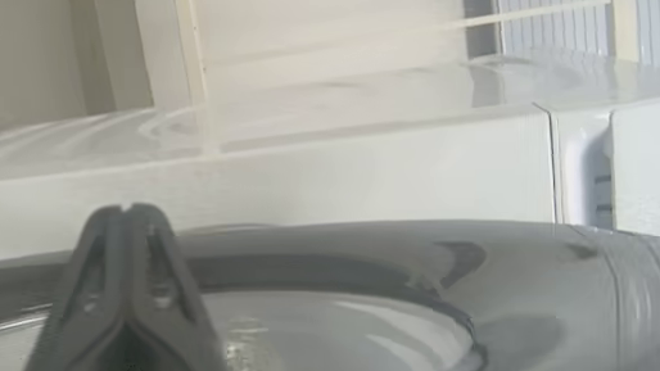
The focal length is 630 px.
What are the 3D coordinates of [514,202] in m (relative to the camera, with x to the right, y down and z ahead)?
(0.118, 0.010, 0.476)

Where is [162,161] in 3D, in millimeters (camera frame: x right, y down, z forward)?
(-130, -17, 488)

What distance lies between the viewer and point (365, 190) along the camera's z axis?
0.481m

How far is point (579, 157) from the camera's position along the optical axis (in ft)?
1.544

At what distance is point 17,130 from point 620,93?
740 millimetres

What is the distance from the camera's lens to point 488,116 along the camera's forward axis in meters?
0.473

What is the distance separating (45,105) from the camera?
101.2 cm

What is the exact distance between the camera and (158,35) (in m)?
1.235

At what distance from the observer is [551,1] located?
122.3 cm

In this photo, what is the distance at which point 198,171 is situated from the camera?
19.13 inches

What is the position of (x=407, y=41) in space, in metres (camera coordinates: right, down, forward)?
(0.144, -0.274, 1.262)

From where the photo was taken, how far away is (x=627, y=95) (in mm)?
484

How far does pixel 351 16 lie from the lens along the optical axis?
49.00 inches

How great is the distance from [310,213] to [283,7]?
839mm

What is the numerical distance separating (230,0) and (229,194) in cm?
84.3
